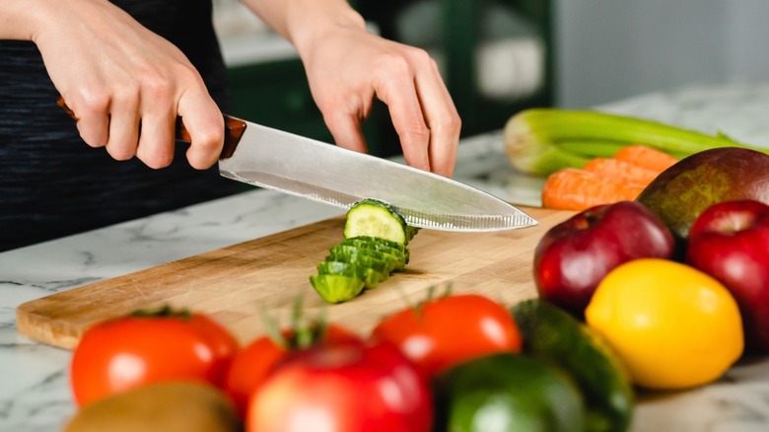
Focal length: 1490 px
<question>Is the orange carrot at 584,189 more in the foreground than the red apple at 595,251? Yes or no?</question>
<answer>No</answer>
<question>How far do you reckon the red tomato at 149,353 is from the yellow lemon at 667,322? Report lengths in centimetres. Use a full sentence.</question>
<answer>As the crow flies, the red tomato at 149,353 to the yellow lemon at 667,322 is 23.9 cm.</answer>
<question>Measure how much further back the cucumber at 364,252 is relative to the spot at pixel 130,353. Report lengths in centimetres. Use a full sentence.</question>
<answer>Measured from the camera, the cucumber at 364,252 sits behind the spot at pixel 130,353 by 21.5 cm.</answer>
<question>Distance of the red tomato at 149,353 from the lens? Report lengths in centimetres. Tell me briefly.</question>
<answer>The red tomato at 149,353 sits 65.1 cm from the camera.</answer>
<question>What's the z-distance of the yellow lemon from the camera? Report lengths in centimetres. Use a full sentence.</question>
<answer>In camera coordinates, the yellow lemon has a depth of 69.5 cm.</answer>
